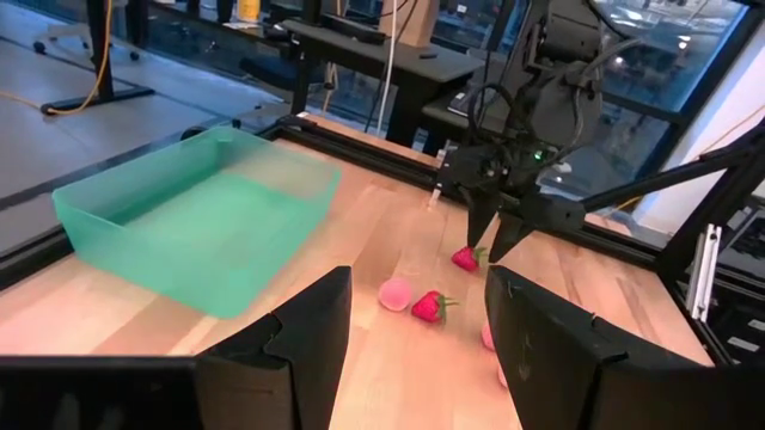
> Gripper-frame vertical error to the strawberry at (428, 309) in mm? A rough figure will do. Leave out the unit. Positive means down.
172
> How far is the strawberry at (428, 309) beyond where the jaws currently end, along the gripper axis in mm? A rough figure will do. Leave out the unit.
252
> Exercise: find the lateral displacement from the fingertips to the strawberry at (428, 309). [mm] A rough figure will do. Leave out the unit. Positive means right.
33
